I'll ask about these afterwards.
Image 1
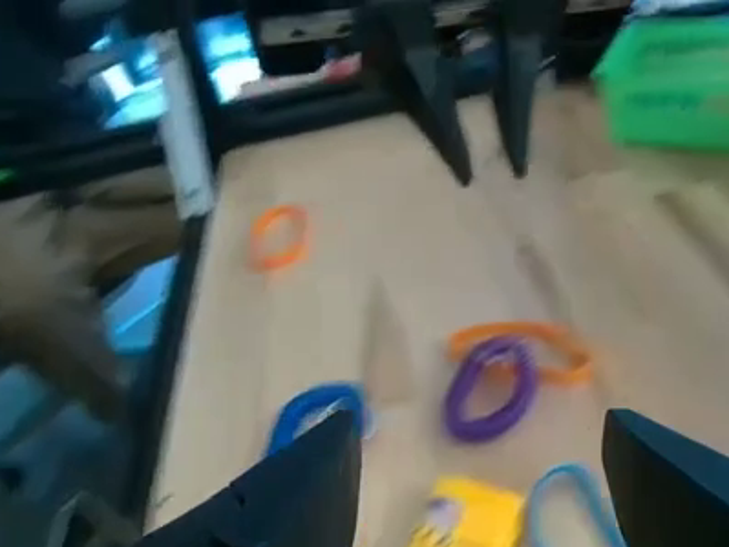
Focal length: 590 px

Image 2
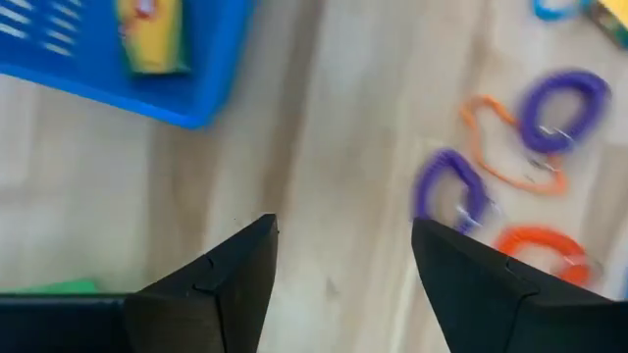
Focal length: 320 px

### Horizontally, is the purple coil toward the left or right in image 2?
Right.

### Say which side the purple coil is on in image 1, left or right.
Right.

